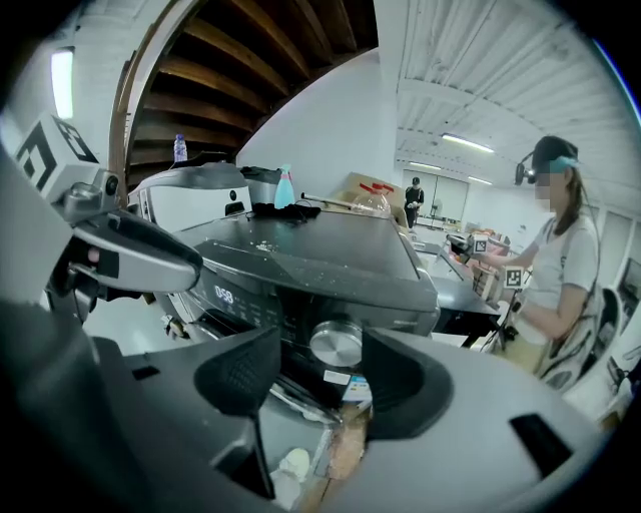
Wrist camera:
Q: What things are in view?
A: Appliances, knob, gripper, staircase, bottles, people, ceiling lights
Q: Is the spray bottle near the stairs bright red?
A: No, it's light blue or teal.
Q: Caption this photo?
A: Gripper reaching toward an appliance's knob in a workshop
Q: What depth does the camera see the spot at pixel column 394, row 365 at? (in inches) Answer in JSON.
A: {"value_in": 2.4}
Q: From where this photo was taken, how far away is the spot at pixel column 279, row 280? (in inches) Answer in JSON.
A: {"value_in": 6.6}
